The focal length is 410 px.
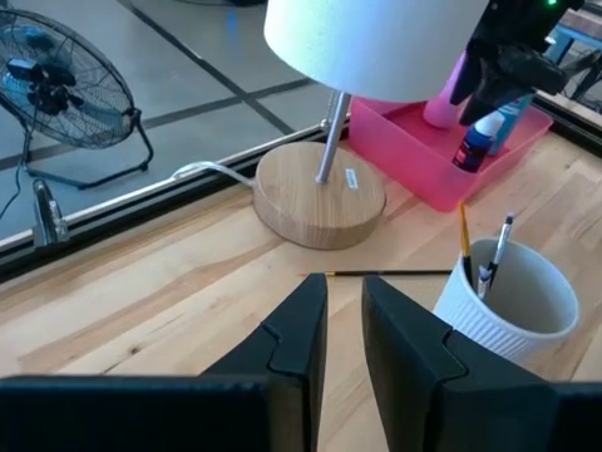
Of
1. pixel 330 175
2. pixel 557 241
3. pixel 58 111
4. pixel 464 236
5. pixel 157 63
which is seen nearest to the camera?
pixel 464 236

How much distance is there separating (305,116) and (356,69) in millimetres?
2207

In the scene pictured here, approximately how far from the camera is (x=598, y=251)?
1.591 feet

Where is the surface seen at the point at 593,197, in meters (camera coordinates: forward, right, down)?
(0.570, 0.420, -0.040)

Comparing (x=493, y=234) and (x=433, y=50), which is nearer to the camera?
(x=433, y=50)

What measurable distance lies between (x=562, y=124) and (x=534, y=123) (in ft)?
0.469

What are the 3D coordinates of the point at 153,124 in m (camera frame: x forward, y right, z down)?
(2.063, -0.744, -0.509)

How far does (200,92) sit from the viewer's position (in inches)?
93.79

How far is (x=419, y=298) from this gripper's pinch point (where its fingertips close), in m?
0.298

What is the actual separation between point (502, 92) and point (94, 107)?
153.2cm

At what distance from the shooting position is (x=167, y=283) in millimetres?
349

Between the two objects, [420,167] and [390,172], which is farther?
[390,172]

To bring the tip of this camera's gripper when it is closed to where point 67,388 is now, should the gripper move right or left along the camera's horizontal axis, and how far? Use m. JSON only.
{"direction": "left", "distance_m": 0.032}

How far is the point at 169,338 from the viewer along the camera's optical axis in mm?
315

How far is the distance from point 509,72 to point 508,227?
15.3 centimetres

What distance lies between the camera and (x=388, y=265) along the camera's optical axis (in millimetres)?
408

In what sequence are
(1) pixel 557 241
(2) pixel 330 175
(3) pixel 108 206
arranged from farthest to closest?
(1) pixel 557 241 → (2) pixel 330 175 → (3) pixel 108 206

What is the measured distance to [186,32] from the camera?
9.651ft

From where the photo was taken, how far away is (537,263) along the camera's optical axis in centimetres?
29.2

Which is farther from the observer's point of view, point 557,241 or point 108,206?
point 557,241

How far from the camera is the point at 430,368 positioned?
0.060 meters

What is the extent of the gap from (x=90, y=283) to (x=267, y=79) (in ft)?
8.256

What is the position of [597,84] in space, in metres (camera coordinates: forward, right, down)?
(2.423, 1.809, -0.860)

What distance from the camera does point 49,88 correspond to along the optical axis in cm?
145.2

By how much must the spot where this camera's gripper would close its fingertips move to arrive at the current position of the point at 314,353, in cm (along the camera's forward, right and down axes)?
(-4.1, -1.0, 0.1)

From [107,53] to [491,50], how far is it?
2665mm

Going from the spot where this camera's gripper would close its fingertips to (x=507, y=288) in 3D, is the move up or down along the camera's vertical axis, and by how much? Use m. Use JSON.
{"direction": "down", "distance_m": 0.028}
